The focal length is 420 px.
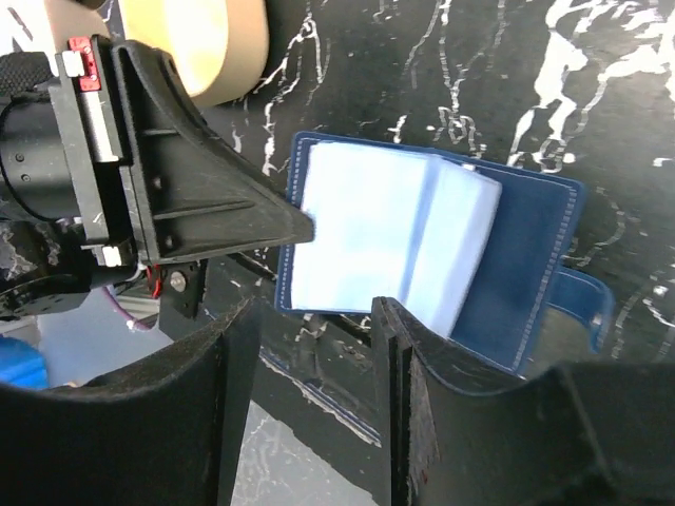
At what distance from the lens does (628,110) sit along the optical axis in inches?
7.09

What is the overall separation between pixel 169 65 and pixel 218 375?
174 mm

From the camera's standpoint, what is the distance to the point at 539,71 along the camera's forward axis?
19.5 cm

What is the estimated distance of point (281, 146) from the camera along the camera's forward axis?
0.955 feet

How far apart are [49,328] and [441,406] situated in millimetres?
712

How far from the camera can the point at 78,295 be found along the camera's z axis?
0.342 m

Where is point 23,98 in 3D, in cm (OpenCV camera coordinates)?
(-14.5, -7.3, 19.0)

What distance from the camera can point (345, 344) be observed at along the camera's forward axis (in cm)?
30.2

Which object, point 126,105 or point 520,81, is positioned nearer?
point 126,105

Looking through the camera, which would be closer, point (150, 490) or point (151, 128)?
point (150, 490)

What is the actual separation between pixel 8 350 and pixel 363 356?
0.634 m

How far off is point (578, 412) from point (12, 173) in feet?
0.756

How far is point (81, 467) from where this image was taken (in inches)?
1.84

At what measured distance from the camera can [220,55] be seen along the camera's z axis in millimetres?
246

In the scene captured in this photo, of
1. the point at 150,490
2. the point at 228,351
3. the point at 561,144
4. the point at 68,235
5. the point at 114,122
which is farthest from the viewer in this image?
the point at 68,235

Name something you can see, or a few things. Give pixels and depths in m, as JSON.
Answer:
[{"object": "tan tray", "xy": [191, 42], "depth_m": 0.310}]

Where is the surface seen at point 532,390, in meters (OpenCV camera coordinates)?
(0.020, 0.013, 0.041)

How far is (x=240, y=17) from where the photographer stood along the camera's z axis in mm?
246
